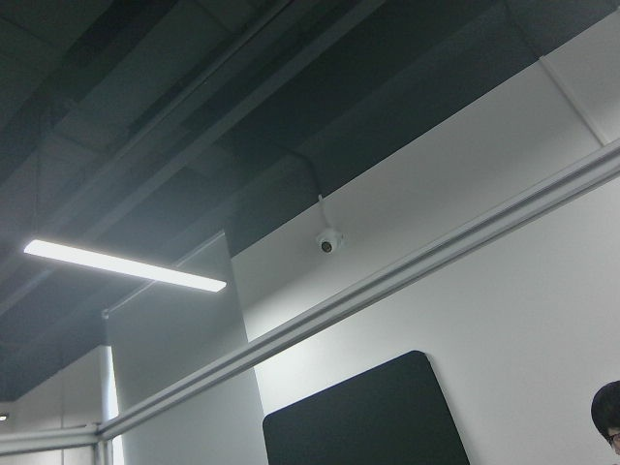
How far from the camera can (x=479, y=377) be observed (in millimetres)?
2085

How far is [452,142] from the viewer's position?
2.686m

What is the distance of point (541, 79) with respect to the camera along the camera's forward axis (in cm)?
249.6

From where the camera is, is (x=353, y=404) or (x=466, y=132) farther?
(x=466, y=132)

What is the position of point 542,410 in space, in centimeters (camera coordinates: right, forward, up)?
(99.1, 191.4, -74.7)

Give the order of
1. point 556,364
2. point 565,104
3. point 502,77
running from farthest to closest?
point 502,77
point 565,104
point 556,364

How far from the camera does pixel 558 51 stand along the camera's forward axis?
2502 millimetres

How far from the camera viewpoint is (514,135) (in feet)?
8.186

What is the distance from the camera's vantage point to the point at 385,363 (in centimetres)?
231.3

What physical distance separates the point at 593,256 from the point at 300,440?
1.704 m

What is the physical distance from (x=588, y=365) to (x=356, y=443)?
112.4 cm

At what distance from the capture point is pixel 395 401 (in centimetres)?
222.4

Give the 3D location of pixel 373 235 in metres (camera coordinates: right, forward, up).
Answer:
(0.389, 2.785, -0.005)

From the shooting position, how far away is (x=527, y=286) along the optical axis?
2.103 metres

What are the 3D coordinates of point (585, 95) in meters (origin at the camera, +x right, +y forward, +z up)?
(1.441, 2.351, 0.732)

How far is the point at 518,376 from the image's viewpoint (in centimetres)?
200.3

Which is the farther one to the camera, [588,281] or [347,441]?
[347,441]

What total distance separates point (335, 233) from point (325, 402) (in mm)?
1015

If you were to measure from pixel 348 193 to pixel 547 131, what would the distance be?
1.209m

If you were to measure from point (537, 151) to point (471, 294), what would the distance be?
0.862m

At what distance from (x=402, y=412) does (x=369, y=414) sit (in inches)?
6.82

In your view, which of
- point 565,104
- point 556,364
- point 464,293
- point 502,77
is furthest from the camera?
point 502,77

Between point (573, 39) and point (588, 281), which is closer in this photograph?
point (588, 281)
